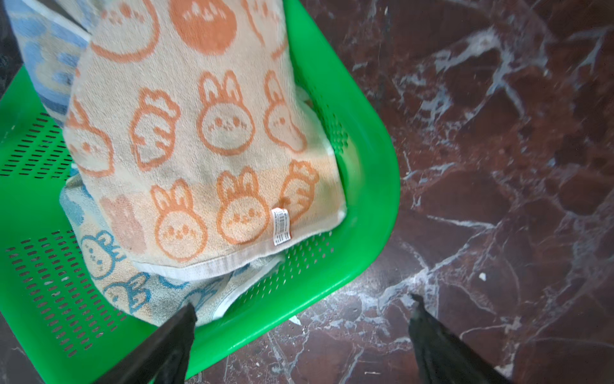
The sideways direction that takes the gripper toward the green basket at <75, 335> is left.
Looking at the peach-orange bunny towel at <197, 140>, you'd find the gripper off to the right in this shot.
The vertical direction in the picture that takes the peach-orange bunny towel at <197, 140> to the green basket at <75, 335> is down.
